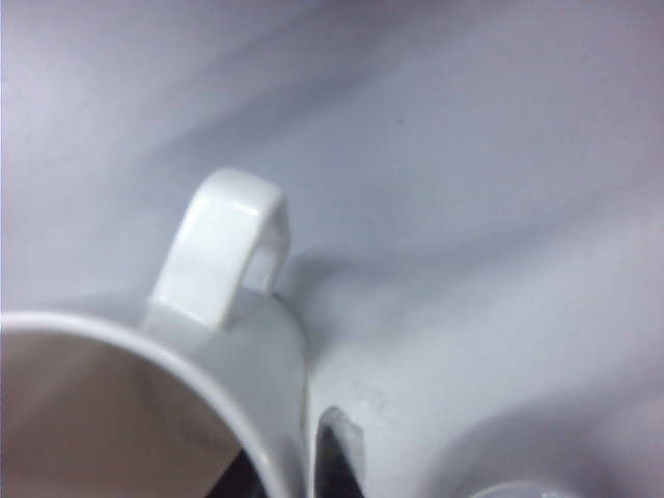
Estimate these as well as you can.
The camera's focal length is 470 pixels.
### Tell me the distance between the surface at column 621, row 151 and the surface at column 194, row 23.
177 millimeters

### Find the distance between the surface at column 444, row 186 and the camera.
189 millimeters

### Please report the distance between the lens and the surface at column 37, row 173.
189 millimeters

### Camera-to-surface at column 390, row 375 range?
191 millimeters

